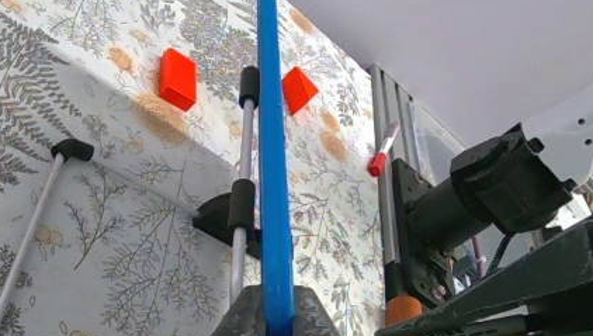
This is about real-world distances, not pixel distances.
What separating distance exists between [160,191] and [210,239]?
0.045 metres

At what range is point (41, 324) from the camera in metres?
0.277

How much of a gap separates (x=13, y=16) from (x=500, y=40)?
25.08 inches

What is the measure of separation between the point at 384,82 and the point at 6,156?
0.588 m

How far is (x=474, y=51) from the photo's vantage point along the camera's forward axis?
2.772 feet

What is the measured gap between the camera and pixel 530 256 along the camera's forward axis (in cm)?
24.1

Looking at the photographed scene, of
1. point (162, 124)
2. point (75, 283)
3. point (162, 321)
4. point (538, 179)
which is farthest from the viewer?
point (538, 179)

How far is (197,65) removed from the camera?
525mm

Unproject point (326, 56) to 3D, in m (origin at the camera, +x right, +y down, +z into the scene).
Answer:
(0.036, -0.133, 0.748)

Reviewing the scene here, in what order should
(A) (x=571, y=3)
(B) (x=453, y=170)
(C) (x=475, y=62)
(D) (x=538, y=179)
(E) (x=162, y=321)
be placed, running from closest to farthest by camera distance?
1. (E) (x=162, y=321)
2. (D) (x=538, y=179)
3. (B) (x=453, y=170)
4. (A) (x=571, y=3)
5. (C) (x=475, y=62)

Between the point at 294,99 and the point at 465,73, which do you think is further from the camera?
the point at 465,73

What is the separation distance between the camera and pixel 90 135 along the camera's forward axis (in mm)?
381

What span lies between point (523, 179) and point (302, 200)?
192 mm

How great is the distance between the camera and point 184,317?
1.124ft

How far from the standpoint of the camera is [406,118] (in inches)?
31.69

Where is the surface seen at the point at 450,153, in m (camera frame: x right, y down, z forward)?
(0.215, -0.018, 0.855)

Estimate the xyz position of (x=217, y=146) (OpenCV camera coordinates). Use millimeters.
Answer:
(-62, -15, 470)

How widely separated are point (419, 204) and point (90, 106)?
33.8 cm

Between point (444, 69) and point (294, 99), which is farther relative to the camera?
point (444, 69)

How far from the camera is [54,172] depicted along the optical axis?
0.340 meters

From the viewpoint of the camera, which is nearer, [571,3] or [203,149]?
[203,149]

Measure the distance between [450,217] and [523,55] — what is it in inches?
14.64

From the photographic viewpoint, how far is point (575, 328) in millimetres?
242
